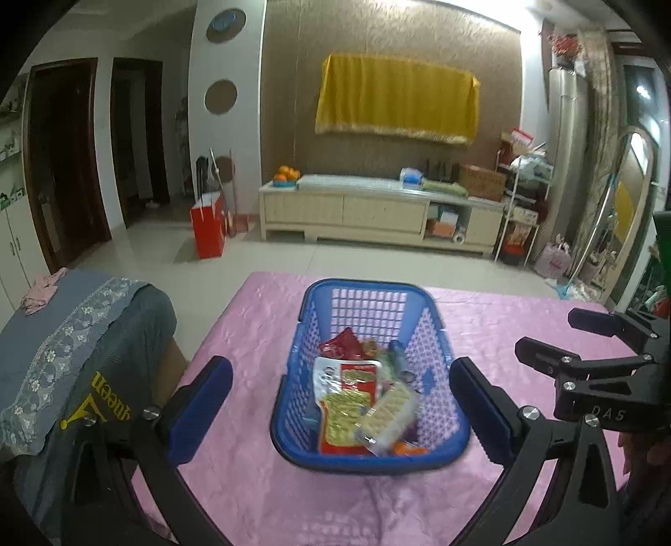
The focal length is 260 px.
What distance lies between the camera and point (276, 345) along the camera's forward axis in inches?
17.18

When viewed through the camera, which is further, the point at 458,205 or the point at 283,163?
the point at 283,163

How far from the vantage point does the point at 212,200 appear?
1.481m

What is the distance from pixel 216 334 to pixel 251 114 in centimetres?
185.4

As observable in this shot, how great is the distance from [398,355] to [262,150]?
77.46 inches

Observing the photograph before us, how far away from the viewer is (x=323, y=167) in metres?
1.851

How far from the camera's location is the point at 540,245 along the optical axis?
1.538m

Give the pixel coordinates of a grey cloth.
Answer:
[105, 378]

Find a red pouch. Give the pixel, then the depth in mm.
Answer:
(342,342), 390 mm

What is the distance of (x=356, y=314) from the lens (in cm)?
40.3

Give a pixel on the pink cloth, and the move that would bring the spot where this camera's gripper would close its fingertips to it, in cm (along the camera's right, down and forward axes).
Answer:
(252,483), offset (-10.7, 21.3, 9.9)

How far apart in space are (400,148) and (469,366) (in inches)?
76.71

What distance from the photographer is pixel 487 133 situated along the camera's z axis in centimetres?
151.5

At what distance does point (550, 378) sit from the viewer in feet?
1.162

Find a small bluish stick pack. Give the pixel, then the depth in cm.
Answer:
(399, 357), 38.2 cm

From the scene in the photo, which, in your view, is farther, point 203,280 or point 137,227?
point 137,227

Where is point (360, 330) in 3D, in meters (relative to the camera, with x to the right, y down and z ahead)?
(0.034, 0.080, 0.417)

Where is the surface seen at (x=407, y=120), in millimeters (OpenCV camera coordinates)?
(476, -1130, 1511)

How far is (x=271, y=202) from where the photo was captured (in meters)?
1.652

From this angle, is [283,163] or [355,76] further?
[283,163]

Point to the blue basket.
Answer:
[313,332]

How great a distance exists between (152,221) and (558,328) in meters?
3.311
